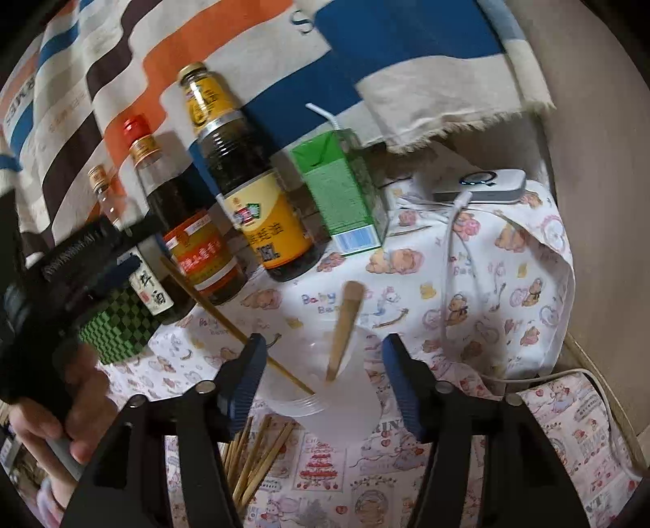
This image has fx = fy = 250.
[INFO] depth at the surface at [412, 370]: 8.6 cm.
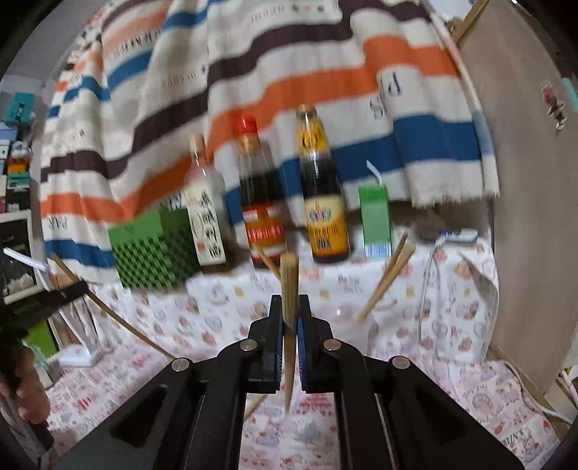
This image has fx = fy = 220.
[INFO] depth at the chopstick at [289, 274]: 9.2 cm.
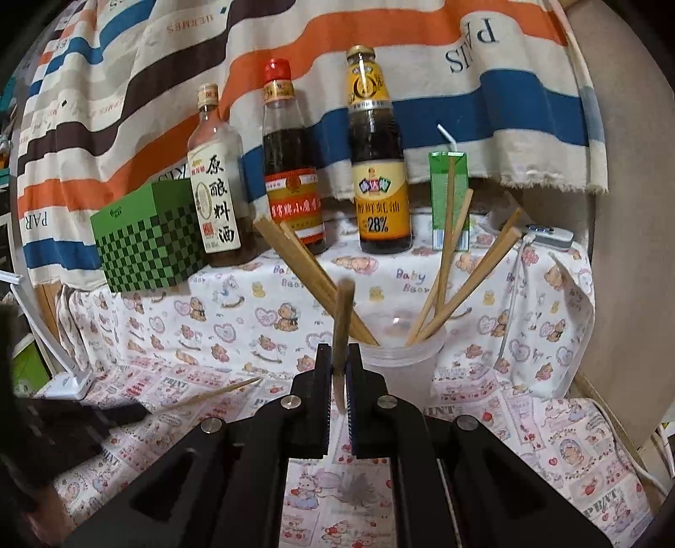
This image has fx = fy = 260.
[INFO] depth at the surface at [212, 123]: 25.5 cm.
